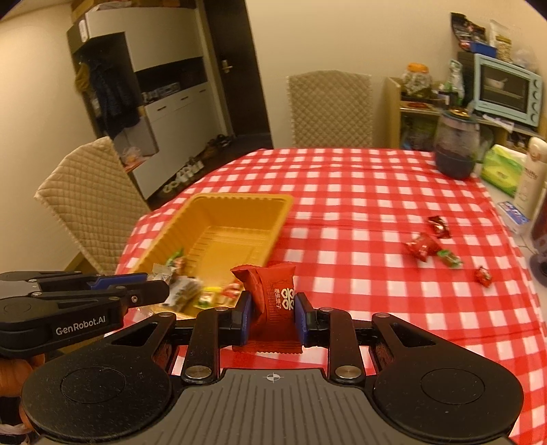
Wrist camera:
How far back from the lens is pixel (x=230, y=260)? Use a full sentence.

Pixel (x=230, y=260) is at a depth of 1.4 feet.

what is distance of pixel (x=255, y=162) to the camera
Use a full sentence.

The camera's distance to pixel (x=255, y=162) comes out to 2.4 feet.

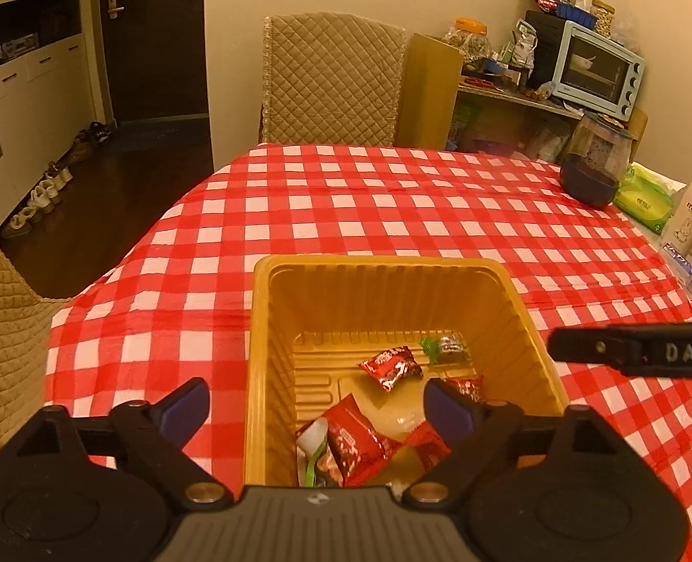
How far back from the lens is pixel (x=421, y=74)? Use a full sentence.

Pixel (x=421, y=74) is at a depth of 3.8 feet.

what is distance of pixel (x=618, y=231) to the camera
Use a full sentence.

The camera's distance to pixel (x=618, y=231) comes out to 1.8 feet.

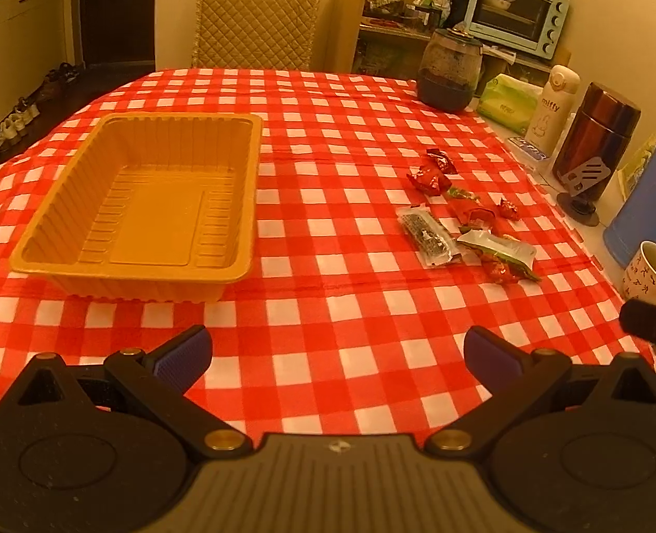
How far back from the lens is pixel (x=301, y=405)? Use a full sentence.

Pixel (x=301, y=405) is at a depth of 0.9 feet.

what is distance of pixel (x=536, y=155) to the camera
Use a full sentence.

The camera's distance to pixel (x=536, y=155) comes out to 2.0 feet.

